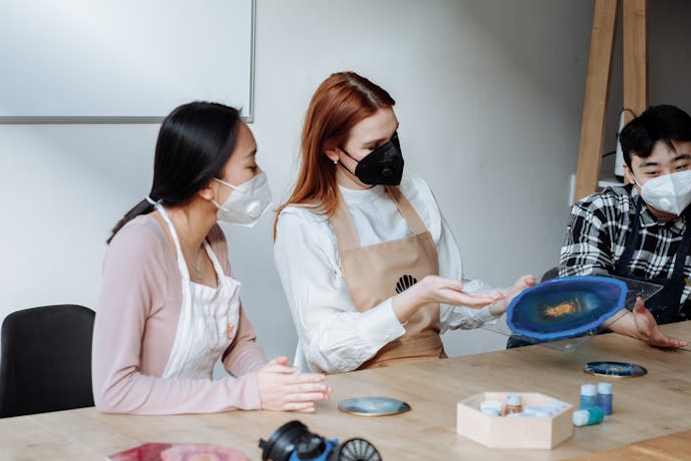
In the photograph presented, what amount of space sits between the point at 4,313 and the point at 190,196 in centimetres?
98

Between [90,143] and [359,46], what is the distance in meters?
1.02

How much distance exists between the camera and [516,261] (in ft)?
13.7

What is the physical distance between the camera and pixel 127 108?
3076mm

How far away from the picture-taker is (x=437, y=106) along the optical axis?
384cm

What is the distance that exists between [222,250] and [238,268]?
3.35 ft

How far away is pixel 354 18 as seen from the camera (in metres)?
3.57

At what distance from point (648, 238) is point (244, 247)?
1247 mm

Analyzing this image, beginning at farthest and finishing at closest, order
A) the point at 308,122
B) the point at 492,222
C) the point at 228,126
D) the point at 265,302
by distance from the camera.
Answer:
the point at 492,222, the point at 265,302, the point at 308,122, the point at 228,126

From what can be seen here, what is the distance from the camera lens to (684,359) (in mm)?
2416

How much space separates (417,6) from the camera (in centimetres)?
373

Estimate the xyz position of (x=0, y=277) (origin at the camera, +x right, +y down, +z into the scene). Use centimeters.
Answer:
(-94, 13, 292)

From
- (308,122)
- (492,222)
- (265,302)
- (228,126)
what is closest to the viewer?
(228,126)

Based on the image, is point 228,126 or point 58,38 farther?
point 58,38

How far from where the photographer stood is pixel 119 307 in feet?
6.74

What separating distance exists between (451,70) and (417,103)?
0.20 metres

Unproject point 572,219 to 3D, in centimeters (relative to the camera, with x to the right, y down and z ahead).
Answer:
(63, -3, 296)

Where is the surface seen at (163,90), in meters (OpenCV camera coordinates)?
(-0.54, -0.41, 3.13)

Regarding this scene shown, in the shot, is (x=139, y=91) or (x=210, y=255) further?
(x=139, y=91)

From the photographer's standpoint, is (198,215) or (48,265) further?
(48,265)

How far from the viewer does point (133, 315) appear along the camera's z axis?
2053 millimetres

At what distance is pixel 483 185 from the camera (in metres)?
4.02

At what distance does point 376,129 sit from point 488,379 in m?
0.74
